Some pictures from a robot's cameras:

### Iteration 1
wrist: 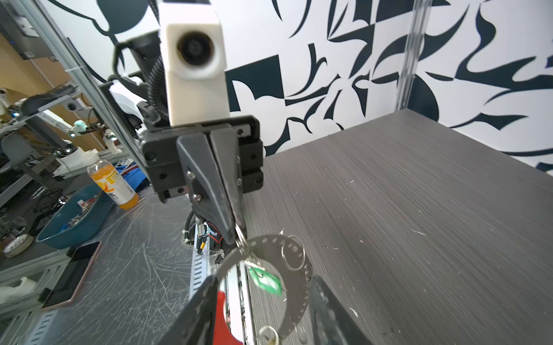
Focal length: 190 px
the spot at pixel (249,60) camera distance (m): 0.610
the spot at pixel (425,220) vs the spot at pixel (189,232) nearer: spot at pixel (425,220)
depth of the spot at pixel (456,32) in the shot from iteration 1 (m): 0.563

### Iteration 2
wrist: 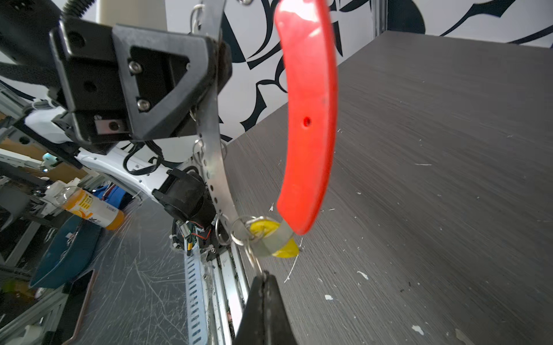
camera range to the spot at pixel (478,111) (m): 0.358
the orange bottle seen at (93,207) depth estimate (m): 0.585
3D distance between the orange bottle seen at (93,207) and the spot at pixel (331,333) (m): 0.697
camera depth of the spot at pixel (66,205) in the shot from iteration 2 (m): 0.551
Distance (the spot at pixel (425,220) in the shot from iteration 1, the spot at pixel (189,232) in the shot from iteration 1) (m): 0.572
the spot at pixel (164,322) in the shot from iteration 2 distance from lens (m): 0.374
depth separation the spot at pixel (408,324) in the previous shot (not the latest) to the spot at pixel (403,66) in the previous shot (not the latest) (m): 0.415
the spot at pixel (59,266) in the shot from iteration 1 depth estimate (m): 0.551
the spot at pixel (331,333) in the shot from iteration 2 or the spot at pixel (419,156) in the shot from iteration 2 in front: spot at pixel (331,333) in the shot from iteration 2
